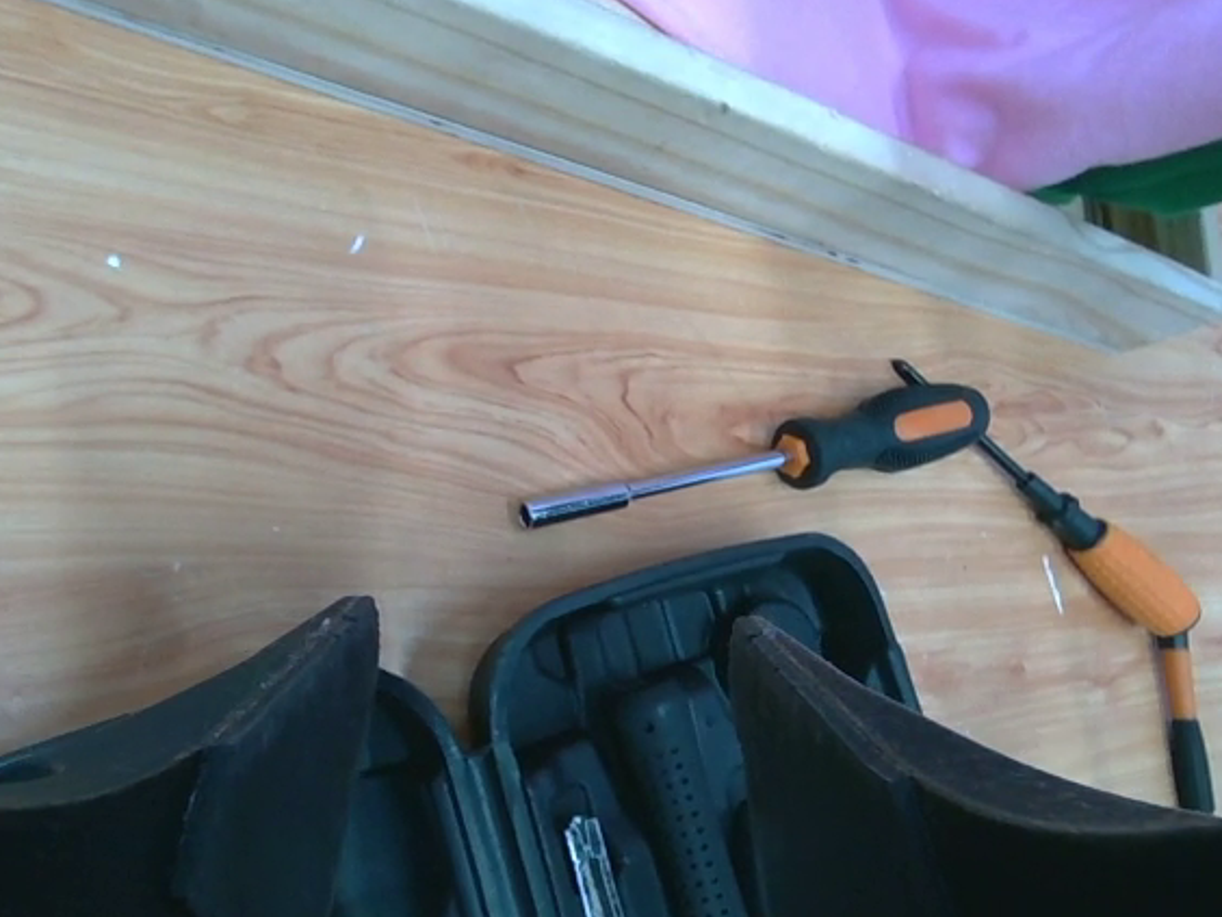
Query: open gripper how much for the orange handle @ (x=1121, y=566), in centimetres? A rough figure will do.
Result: It's about 3 centimetres across.
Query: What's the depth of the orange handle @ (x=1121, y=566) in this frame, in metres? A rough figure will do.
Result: I'd say 0.36 metres.
